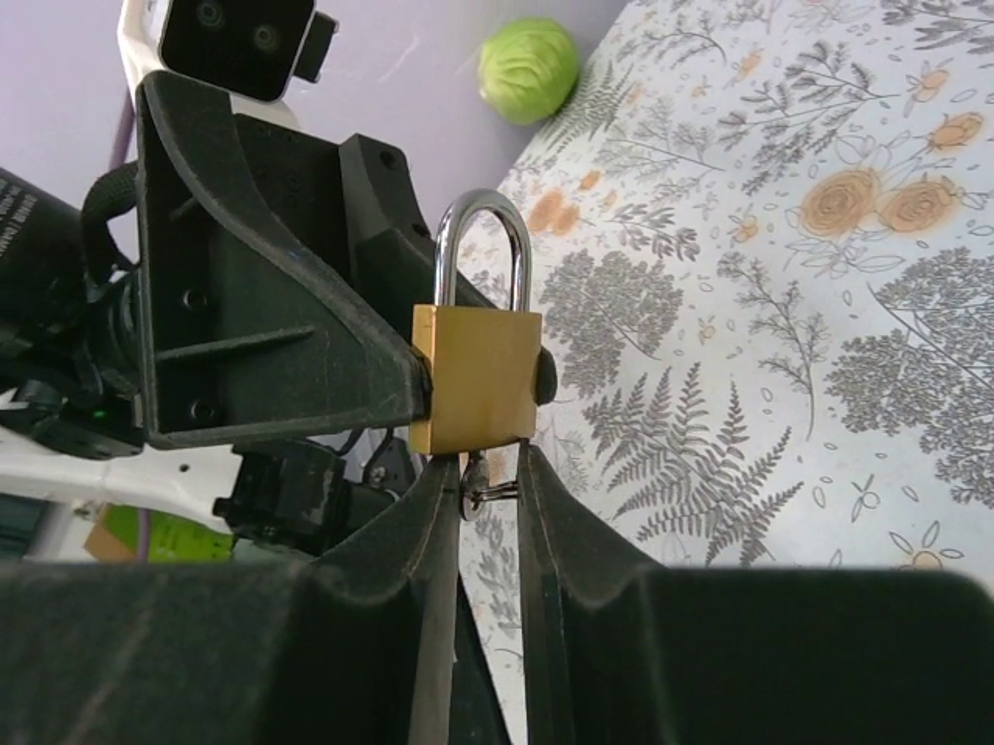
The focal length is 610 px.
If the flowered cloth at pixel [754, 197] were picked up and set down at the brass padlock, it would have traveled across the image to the left.
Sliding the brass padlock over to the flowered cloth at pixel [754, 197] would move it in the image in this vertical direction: up.
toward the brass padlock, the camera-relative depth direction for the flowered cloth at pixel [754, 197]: closer
